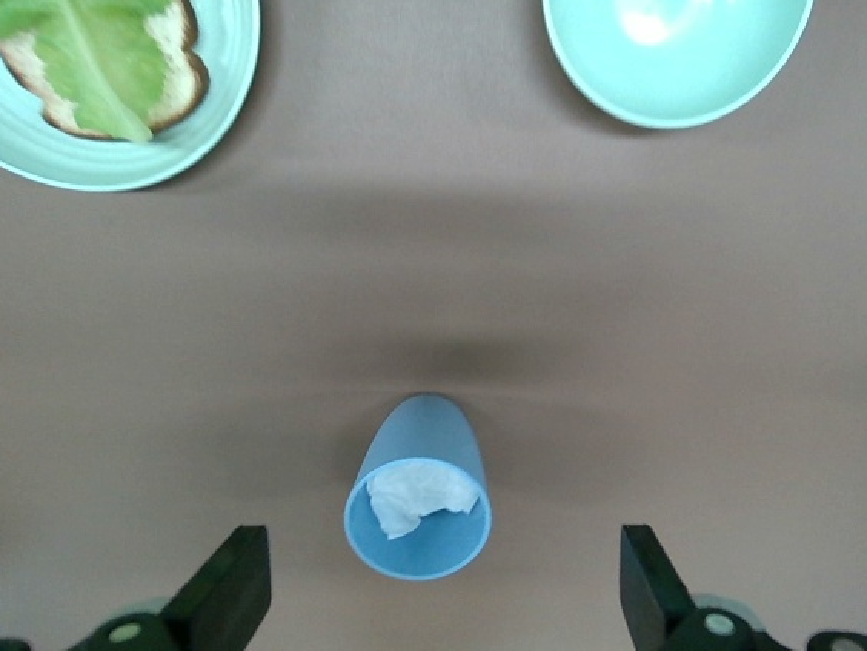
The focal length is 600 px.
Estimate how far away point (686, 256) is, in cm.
38.7
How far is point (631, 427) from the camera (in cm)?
42.6
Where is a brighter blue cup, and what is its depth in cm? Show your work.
Position in the image: (426, 428)
Edges: (395, 576), (460, 410)
Apparent size = sqrt((460 - 395)^2 + (576 - 410)^2) = 178 px
Physical size: about 10.8 cm
Distance from the camera = focal length * physical size / apparent size = 600 * 10.8 / 178 = 36.4 cm
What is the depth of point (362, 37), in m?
0.338
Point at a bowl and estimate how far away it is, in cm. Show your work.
Position in the image: (672, 28)
Edges: (548, 33), (801, 33)
Apparent size = 801 - 548 = 253 px
Physical size: about 12.8 cm
Distance from the camera = focal length * physical size / apparent size = 600 * 12.8 / 253 = 30.4 cm
